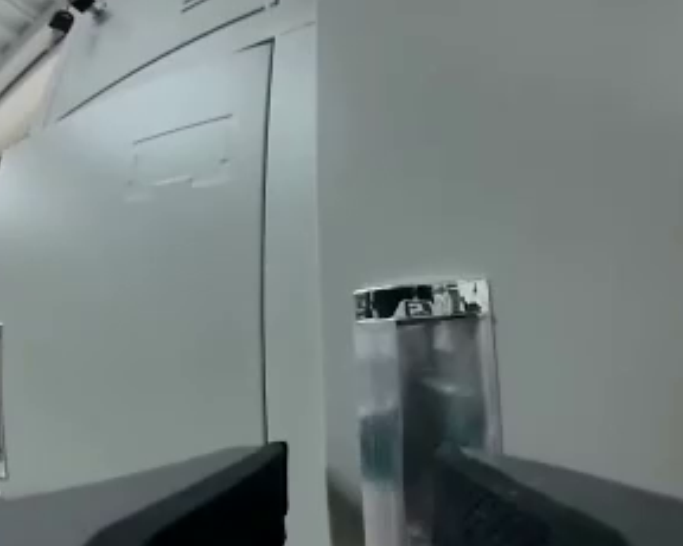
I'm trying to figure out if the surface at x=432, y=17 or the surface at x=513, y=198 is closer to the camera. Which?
surface at x=513, y=198
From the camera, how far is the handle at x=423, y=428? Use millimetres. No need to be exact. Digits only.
106
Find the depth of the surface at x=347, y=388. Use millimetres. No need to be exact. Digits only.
123
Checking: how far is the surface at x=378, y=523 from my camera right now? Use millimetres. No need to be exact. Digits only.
106
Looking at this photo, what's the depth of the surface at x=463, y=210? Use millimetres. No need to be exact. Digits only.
120
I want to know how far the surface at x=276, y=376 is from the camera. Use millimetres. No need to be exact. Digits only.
135
